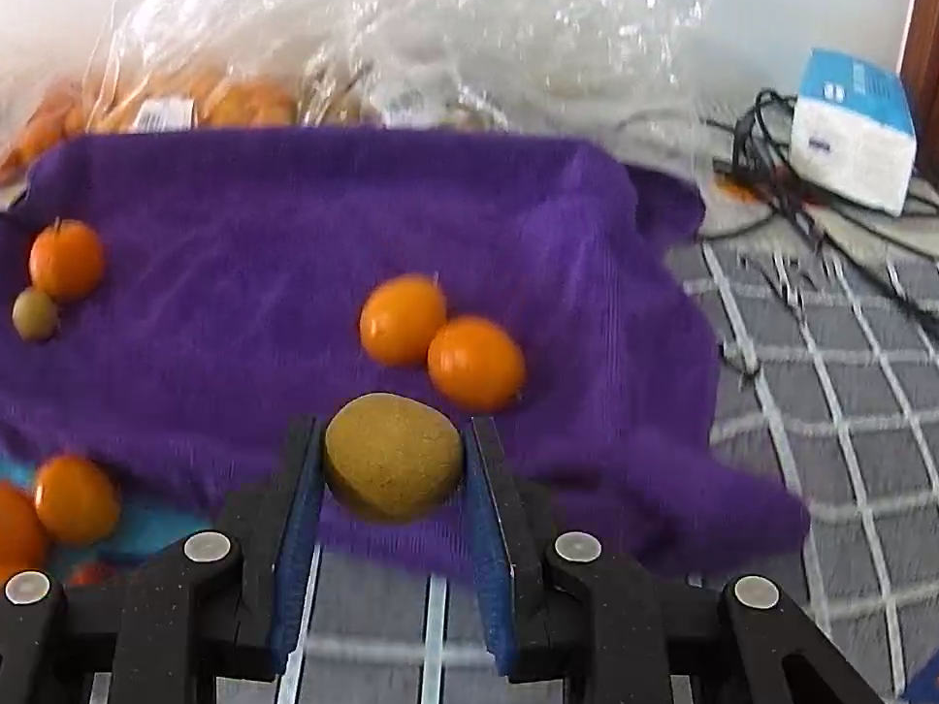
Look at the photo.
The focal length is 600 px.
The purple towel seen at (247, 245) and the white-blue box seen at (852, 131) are 36.4 cm apart.
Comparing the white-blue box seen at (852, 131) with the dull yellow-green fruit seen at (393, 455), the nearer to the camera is the dull yellow-green fruit.
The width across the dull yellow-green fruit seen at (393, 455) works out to 2.5 cm.
